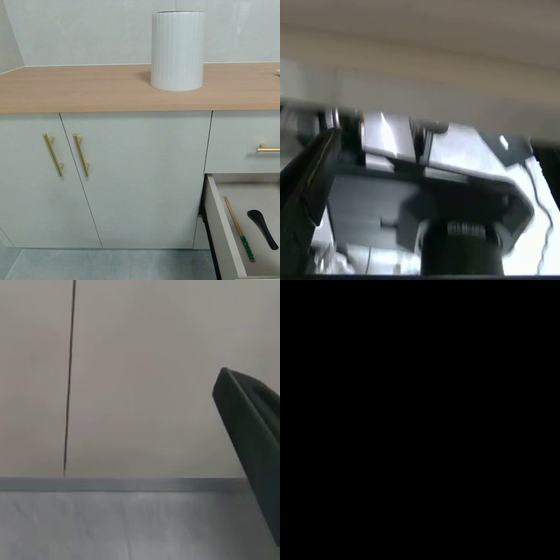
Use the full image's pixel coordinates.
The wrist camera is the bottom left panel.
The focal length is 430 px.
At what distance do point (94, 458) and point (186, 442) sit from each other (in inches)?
6.64

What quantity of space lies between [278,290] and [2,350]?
0.377m

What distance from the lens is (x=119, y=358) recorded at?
0.640 meters

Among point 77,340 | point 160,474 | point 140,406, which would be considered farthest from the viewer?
point 160,474

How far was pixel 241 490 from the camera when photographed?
101.5 cm

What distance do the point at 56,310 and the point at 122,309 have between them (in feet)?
0.293

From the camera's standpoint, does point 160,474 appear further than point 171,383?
Yes

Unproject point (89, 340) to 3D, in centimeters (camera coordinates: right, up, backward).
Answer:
(-7.3, 11.4, -60.5)

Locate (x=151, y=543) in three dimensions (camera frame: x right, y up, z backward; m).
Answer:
(0.018, -0.246, -0.892)

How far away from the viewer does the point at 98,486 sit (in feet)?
3.096

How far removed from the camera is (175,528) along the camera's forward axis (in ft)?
3.036

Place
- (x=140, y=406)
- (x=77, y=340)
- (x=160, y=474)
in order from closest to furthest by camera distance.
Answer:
(x=77, y=340) < (x=140, y=406) < (x=160, y=474)

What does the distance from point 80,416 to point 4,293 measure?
260mm

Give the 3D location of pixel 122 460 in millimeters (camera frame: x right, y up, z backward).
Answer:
(-36, -75, -822)

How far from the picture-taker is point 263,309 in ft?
2.054

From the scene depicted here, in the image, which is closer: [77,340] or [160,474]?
[77,340]

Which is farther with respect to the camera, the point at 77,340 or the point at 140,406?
the point at 140,406

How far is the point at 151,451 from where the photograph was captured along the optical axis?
815 mm

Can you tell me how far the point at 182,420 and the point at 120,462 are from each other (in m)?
0.150

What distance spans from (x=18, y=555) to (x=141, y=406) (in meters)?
0.383

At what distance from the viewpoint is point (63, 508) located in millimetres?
902

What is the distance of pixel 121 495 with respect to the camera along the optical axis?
94.9cm

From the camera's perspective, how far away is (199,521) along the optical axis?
94.6cm
